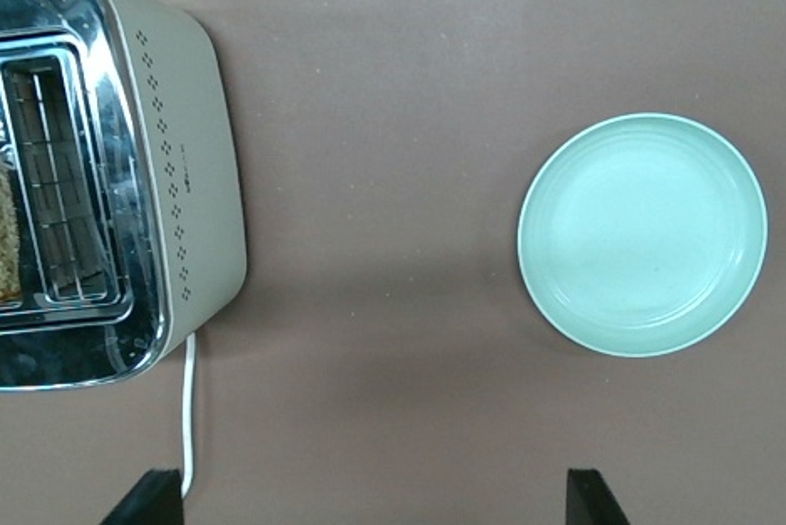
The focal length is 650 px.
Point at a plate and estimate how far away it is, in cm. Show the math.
Location: (641, 237)
Edges: (518, 234), (766, 234)
Size in the image = 766 - 518 = 248 px
Physical size ≈ 19.8 cm
Depth = focal length · physical size / size in the image = 650 · 19.8 / 248 = 51.9 cm
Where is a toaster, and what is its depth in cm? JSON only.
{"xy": [89, 83], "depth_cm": 35.7}
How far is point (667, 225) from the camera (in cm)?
53.5
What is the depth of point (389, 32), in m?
0.52
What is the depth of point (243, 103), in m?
0.54
